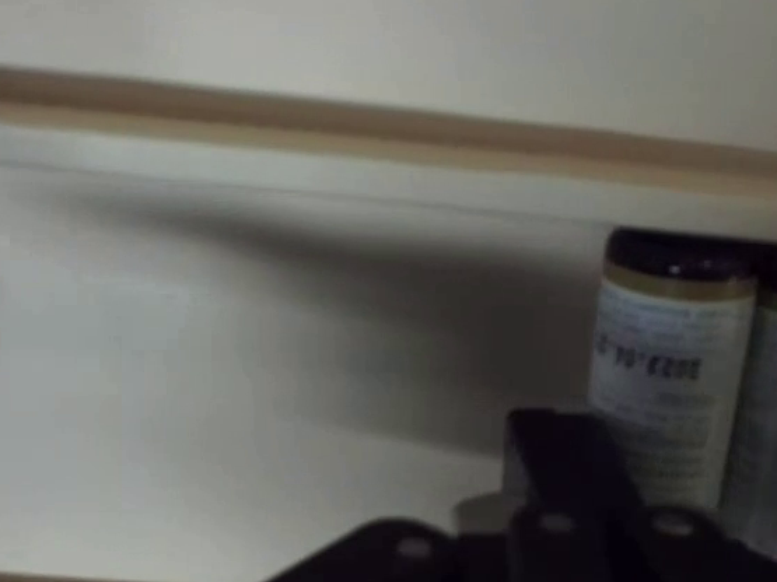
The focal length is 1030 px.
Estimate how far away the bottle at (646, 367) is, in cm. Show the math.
Physical size ≈ 2.3 cm
Edge pixels: (589, 359), (740, 382)
Size in pixels = sqrt((740 - 589)^2 + (382 - 359)^2) = 153 px
Distance = focal length * physical size / size in pixels = 1030 * 2.3 / 153 = 15.5 cm
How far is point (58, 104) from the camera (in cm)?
16.0
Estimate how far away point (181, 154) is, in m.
0.146
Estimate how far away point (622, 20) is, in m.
0.160
